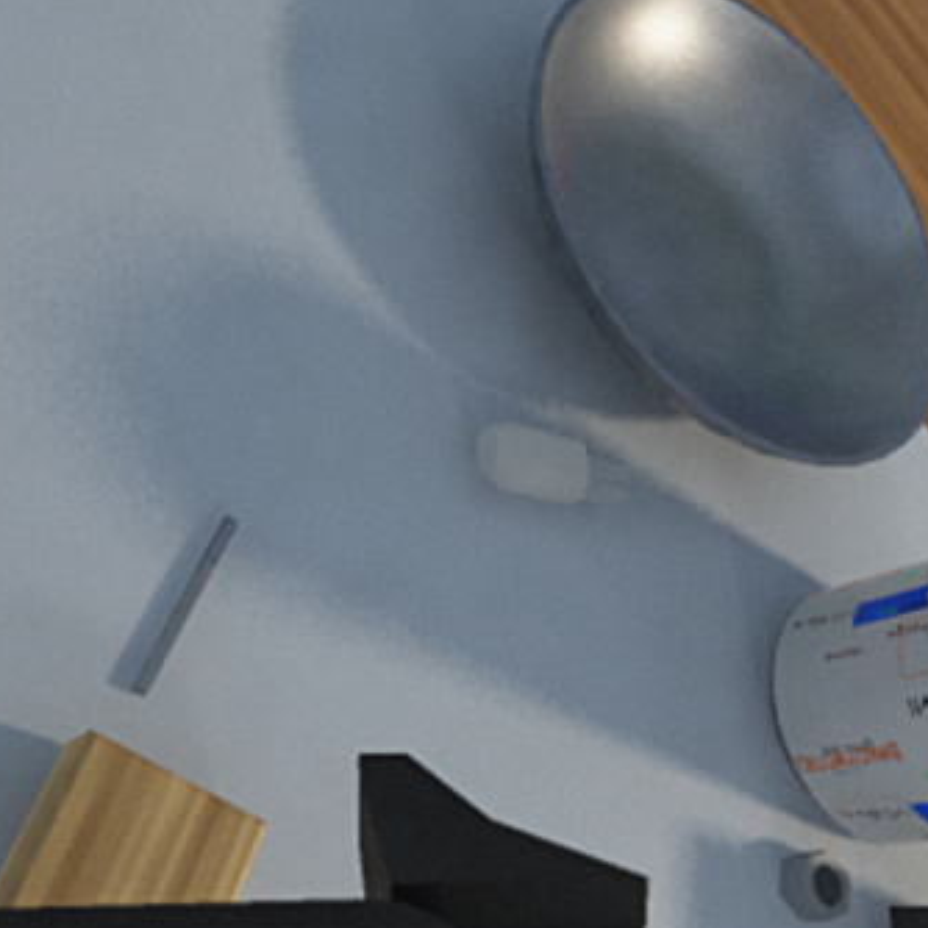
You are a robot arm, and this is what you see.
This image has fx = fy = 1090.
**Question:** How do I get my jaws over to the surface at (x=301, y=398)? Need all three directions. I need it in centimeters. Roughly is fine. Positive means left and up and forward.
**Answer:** (-2, 4, 13)

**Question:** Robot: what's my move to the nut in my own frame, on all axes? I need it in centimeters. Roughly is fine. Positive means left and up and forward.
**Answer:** (-16, -9, 13)

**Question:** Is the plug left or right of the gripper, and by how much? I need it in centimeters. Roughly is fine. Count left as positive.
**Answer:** -9

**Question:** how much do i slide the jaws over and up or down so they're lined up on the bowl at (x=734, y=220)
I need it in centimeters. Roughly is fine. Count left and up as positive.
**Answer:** (-17, 9)

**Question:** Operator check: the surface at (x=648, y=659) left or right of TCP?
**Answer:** right

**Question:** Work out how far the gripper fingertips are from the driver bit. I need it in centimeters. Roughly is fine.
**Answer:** 9

